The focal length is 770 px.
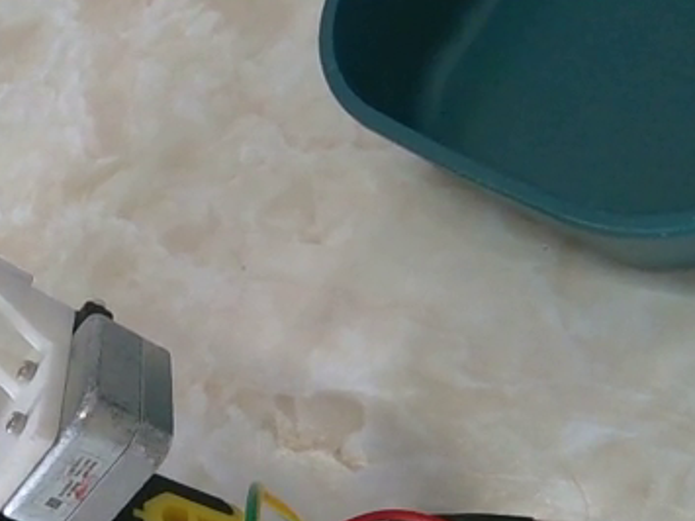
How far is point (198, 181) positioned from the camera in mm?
364

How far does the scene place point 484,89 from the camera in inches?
12.23

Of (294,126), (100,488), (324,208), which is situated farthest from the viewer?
(294,126)

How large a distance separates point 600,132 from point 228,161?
16.0 centimetres

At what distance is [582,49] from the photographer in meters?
0.30

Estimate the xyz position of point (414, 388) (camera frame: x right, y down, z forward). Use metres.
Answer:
(0.024, 0.047, 0.284)

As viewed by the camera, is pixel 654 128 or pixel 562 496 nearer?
pixel 562 496

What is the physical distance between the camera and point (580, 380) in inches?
10.32

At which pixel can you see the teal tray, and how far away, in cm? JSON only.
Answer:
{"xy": [592, 22], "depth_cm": 30.1}

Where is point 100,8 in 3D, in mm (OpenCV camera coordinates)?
(-142, -145, 440)

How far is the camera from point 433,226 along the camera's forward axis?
304 mm

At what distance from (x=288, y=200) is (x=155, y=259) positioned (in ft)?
0.24

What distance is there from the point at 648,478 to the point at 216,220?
204 millimetres

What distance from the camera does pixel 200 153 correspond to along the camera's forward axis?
36.9cm

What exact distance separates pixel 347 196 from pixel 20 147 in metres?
0.22

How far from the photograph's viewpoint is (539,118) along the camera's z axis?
297 mm

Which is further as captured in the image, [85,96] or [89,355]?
[85,96]

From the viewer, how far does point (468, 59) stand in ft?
1.04
